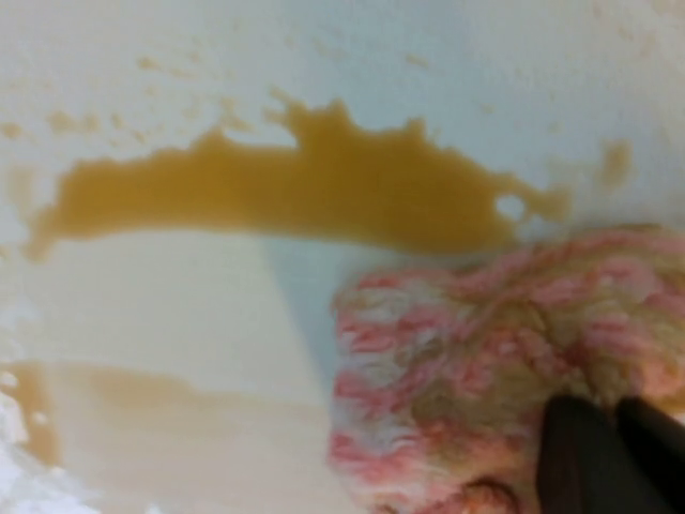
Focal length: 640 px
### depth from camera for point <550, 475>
roughly 0.107 metres

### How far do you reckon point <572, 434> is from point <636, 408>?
roughly 0.016 metres

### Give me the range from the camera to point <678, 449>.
roughly 0.092 metres

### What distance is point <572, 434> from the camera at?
roughly 0.097 metres

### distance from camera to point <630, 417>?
roughly 0.104 metres

